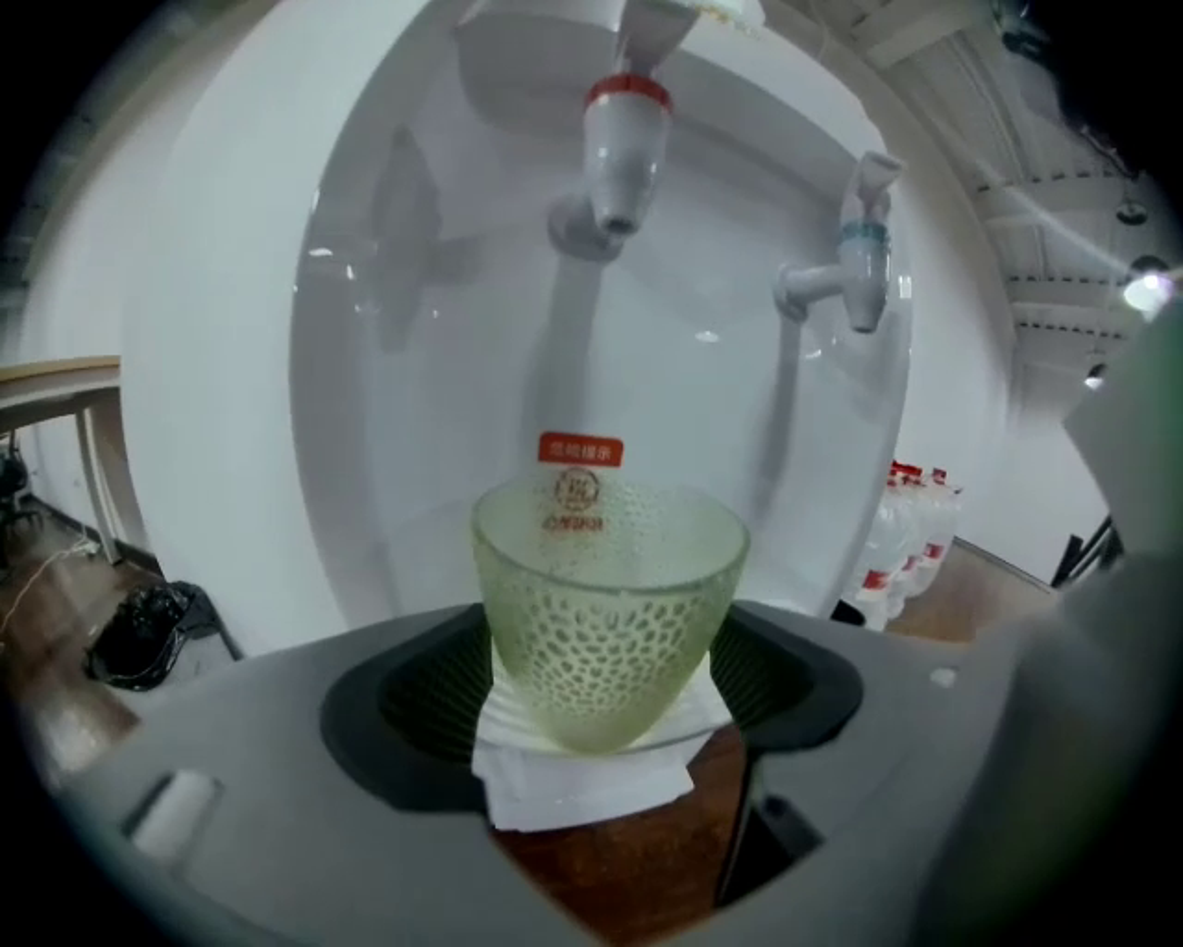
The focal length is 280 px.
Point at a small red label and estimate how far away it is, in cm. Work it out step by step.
Location: (579, 450)
Edge pixels: (538, 446), (621, 454)
Size in pixels = sqrt((621 - 538)^2 + (454 - 446)^2) = 83 px
Actual size: about 3.9 cm
Distance = focal length * actual size / size in pixels = 280 * 3.9 / 83 = 13.2 cm
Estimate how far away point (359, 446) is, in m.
0.11
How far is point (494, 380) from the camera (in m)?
0.12
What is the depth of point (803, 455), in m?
0.15
